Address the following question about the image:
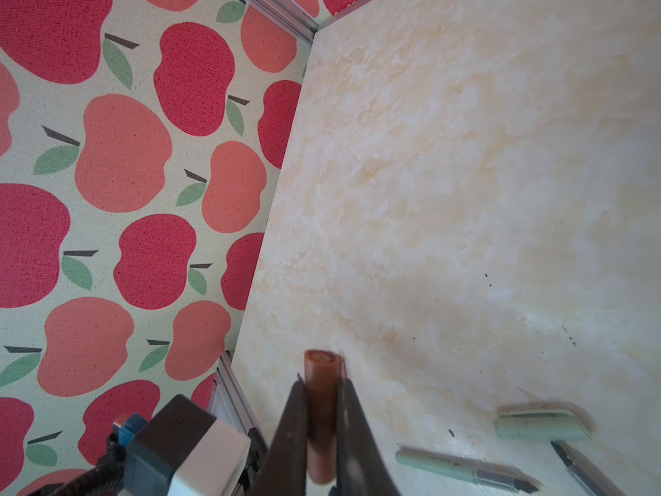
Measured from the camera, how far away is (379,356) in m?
0.335

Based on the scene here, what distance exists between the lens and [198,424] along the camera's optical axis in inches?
5.31

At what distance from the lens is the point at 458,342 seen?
0.885 ft

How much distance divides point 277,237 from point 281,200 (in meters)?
0.075

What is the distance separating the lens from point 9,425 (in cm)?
47.4

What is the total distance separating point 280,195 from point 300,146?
102 mm

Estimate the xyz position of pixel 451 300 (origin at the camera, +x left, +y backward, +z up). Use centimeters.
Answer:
(-11.9, -27.9, -4.7)

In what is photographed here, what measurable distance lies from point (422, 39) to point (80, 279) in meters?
0.648

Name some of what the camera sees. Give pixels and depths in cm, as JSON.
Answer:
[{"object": "brown pen cap", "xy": [320, 387], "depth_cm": 8.6}]

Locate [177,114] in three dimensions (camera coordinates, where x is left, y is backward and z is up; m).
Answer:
(0.290, -0.504, 0.237)

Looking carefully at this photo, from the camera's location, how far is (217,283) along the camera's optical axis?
632mm

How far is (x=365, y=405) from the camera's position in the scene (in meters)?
0.341

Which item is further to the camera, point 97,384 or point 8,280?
point 97,384

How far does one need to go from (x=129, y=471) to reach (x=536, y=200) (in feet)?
1.021

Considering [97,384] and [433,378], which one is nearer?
[433,378]

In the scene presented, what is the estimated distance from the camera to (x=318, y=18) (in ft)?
1.867

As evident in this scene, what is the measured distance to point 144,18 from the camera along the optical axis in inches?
17.43

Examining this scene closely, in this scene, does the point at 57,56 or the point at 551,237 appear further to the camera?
the point at 57,56
